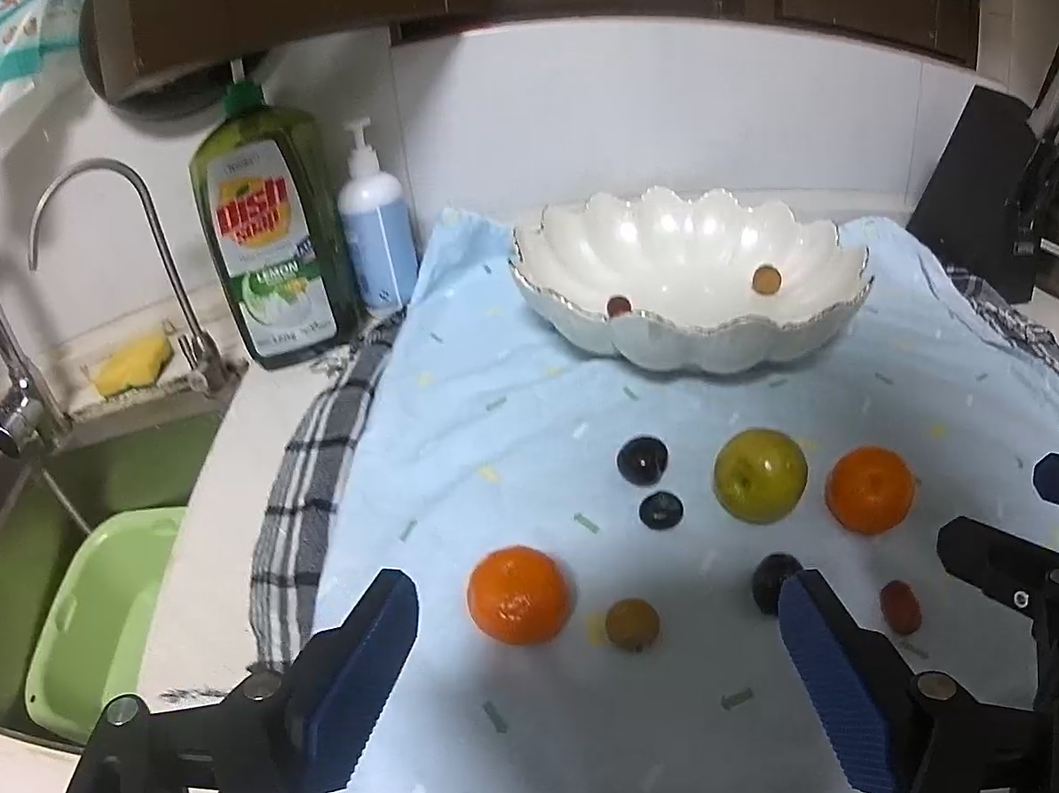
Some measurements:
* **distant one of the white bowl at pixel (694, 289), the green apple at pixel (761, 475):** white bowl
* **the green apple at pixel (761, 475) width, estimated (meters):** 0.048
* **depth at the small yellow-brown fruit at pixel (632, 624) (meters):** 0.220
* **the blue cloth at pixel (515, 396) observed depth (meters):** 0.358
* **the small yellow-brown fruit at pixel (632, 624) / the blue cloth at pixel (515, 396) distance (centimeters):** 18.6
